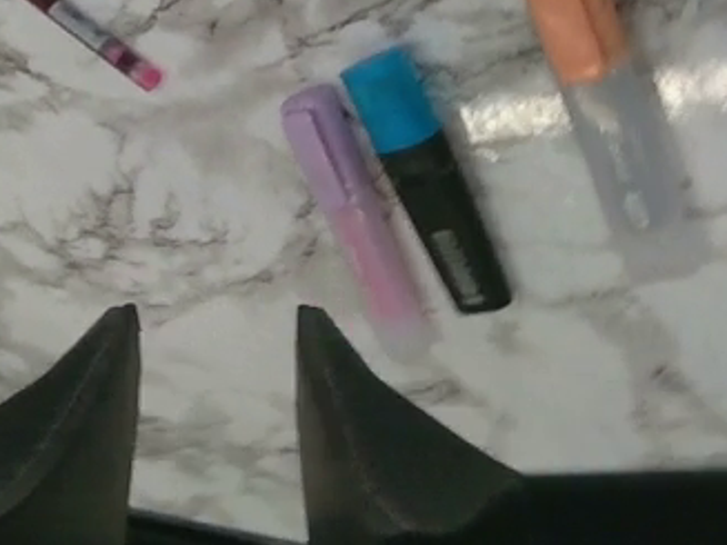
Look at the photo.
Query: which of point 325,112 and point 174,263 does the camera see from farther away
Result: point 174,263
Query: Depth of point 105,408 from the viewer in centimetres?
Result: 12.4 cm
Query: am i right that point 10,470 is further from camera than point 259,243
Result: no
Query: What is the distance between point 545,201 and point 174,263, measured point to point in centimetres?
Result: 19.4 cm
